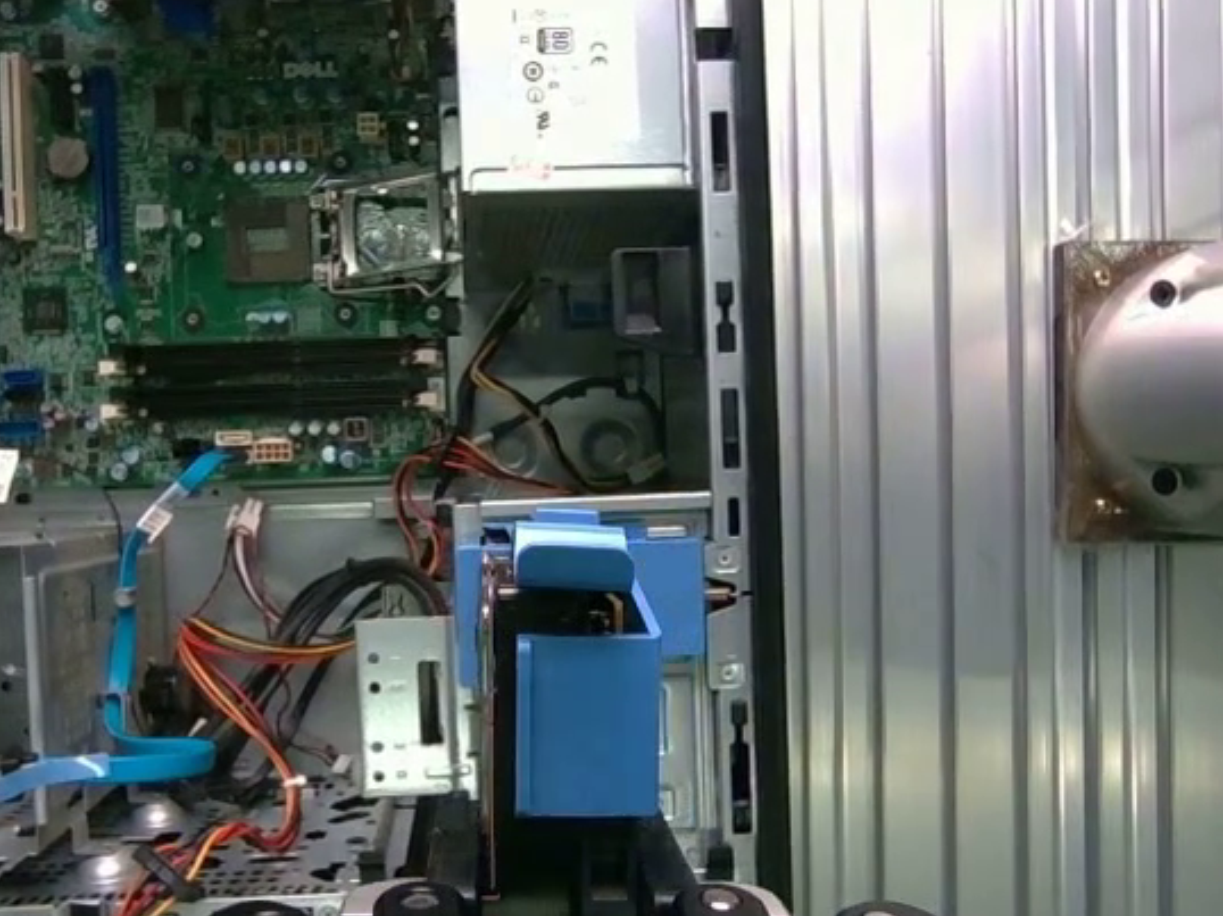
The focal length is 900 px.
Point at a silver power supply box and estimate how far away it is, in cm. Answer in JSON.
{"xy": [569, 21], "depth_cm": 30.3}
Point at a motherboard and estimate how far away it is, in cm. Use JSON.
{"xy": [198, 260], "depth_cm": 43.7}
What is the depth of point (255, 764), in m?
0.422
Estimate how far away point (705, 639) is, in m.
0.297
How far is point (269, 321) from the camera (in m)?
0.438
